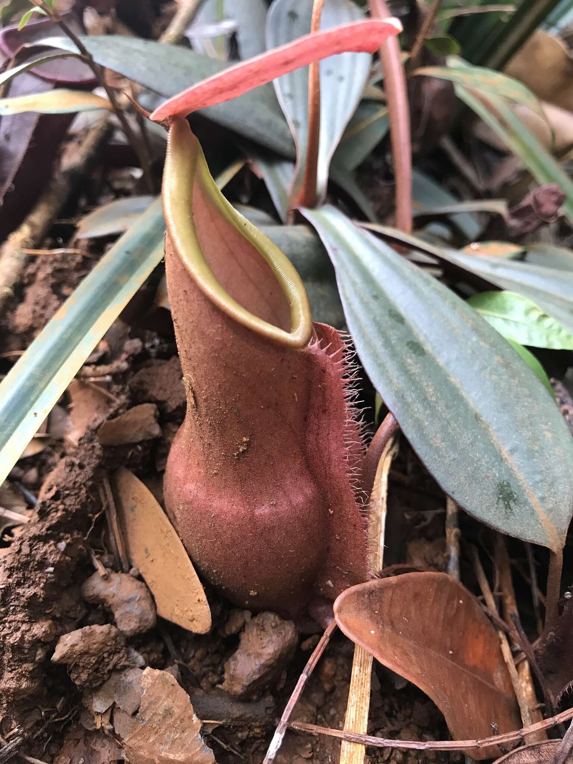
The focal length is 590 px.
The estimated length of the small stone at x=260, y=655 is 0.020 m.
Of the grey-green leaf at x=186, y=73 and the small stone at x=260, y=655, the one in front from the camera's view is the small stone.
The dry brown leaf at x=436, y=648 and the grey-green leaf at x=186, y=73 sit about 0.178 m from each other.
